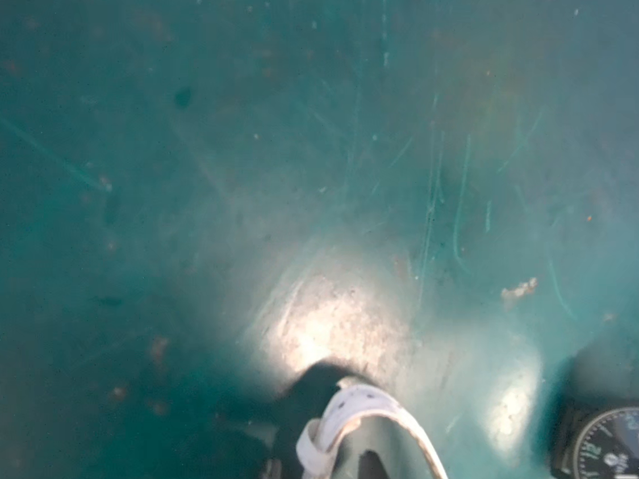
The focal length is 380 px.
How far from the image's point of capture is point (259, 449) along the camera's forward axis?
9.5cm

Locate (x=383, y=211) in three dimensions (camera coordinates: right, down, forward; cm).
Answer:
(1.6, -0.7, 9.9)

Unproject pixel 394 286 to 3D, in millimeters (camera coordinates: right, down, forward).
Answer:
(20, 12, 102)

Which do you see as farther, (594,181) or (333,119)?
(594,181)

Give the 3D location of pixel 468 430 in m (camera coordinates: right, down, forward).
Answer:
(0.046, 0.055, 0.116)

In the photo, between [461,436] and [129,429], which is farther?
[461,436]

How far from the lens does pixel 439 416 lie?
112mm

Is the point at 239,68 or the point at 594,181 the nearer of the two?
the point at 239,68

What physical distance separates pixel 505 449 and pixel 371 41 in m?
0.122

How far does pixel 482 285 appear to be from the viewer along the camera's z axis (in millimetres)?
112

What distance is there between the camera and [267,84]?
86 millimetres

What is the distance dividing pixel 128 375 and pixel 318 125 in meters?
0.068

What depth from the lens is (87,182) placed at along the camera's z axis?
76 millimetres

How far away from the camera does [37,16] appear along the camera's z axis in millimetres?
71

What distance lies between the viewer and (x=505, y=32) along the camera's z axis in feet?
0.345

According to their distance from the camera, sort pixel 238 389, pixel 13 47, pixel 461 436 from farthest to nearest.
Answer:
pixel 461 436 → pixel 238 389 → pixel 13 47

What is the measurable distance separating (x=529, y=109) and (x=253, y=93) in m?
0.080

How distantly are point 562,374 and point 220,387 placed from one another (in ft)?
0.367

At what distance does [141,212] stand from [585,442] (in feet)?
0.463

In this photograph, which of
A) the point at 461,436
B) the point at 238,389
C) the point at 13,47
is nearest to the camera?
the point at 13,47

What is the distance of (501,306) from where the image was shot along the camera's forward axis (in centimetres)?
11.5

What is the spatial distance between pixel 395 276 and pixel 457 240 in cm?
2.1

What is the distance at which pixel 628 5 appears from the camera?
119mm
